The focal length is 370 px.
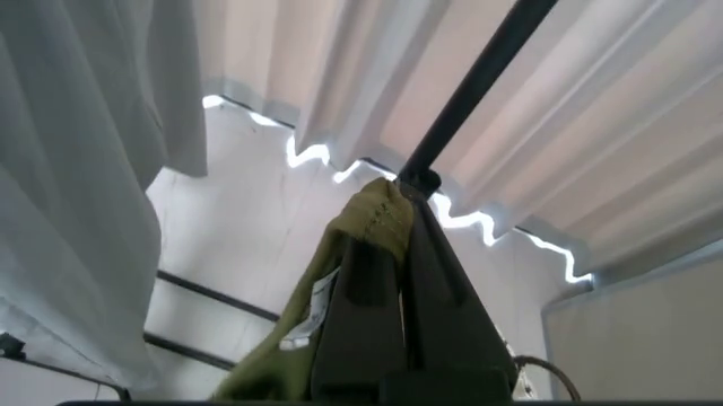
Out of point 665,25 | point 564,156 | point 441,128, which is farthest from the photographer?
point 564,156

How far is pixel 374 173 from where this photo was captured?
131.9 cm

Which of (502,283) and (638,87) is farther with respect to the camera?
(502,283)

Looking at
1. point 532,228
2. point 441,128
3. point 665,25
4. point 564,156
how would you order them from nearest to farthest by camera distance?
1. point 441,128
2. point 665,25
3. point 564,156
4. point 532,228

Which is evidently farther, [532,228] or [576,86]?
[532,228]

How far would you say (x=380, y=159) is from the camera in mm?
1305

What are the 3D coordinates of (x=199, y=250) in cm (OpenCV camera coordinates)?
(-41.9, 12.0, 97.2)

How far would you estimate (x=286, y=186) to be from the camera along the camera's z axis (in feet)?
3.876

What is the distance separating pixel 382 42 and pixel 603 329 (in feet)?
3.327

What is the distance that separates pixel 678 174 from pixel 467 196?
603 mm

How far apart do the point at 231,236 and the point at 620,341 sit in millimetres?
1111

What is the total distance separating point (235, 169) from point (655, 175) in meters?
1.269

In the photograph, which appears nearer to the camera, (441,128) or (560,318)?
(441,128)

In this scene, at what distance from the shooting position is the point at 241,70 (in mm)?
1182

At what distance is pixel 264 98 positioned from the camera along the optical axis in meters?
1.229

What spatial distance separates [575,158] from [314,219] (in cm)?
79.2

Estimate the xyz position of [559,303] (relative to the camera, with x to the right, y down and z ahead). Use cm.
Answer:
(67.9, 33.0, 122.4)

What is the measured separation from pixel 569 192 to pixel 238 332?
109.4 cm

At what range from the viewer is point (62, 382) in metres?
0.708

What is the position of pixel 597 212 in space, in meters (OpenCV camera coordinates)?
(0.824, 0.023, 1.250)

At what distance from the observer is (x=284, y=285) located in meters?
1.031

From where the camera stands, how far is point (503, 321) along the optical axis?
1207 millimetres

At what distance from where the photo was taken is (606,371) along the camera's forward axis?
0.994 meters
